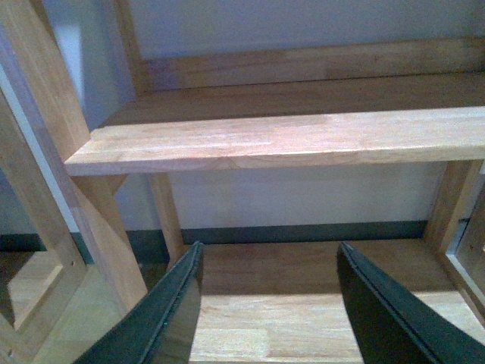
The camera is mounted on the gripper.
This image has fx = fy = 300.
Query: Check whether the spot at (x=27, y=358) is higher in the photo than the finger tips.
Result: no
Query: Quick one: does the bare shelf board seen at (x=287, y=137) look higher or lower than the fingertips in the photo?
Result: higher
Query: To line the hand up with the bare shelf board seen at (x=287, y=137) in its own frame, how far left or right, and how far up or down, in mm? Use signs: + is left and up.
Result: [-40, -50]
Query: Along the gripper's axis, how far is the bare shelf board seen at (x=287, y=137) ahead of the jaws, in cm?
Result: 23.6
